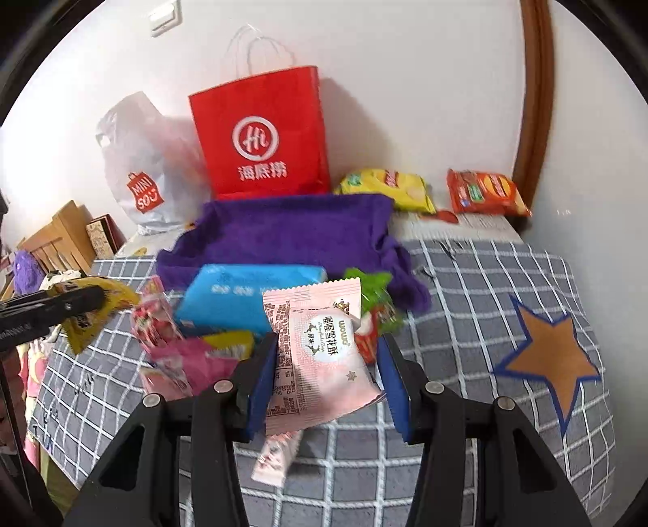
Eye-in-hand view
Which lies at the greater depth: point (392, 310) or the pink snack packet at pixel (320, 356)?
Of the pair point (392, 310) and the pink snack packet at pixel (320, 356), the one farther out is point (392, 310).
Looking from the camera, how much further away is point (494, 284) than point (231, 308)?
The depth offset of point (494, 284) relative to point (231, 308) is 64 millimetres.
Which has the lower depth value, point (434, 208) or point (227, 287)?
Depth-wise, of point (434, 208) and point (227, 287), the nearer is point (227, 287).
